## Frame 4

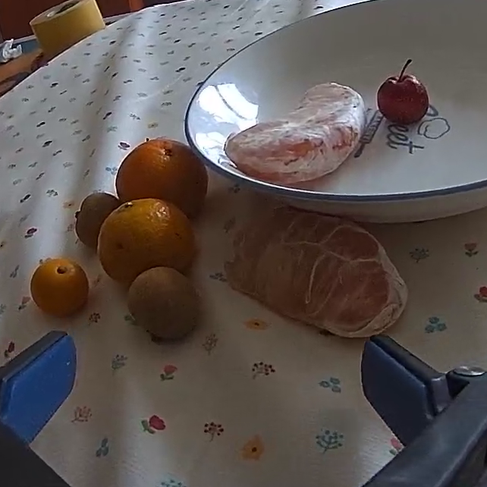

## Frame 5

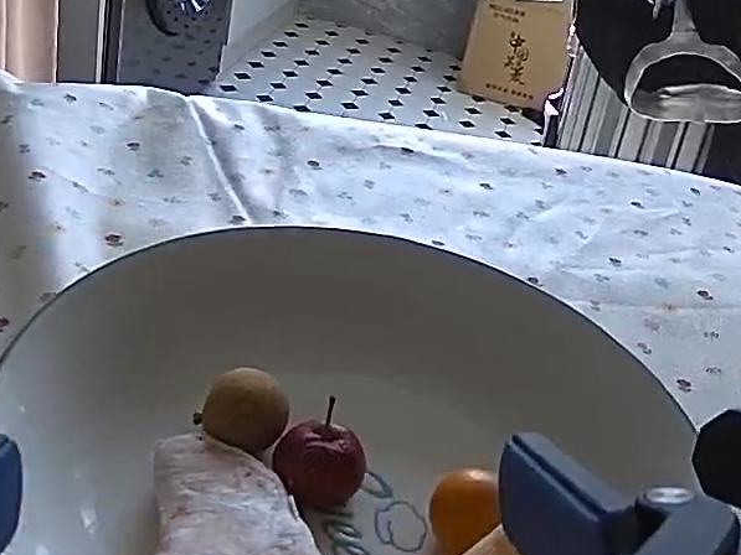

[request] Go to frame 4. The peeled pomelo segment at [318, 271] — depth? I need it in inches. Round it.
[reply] 7 in.
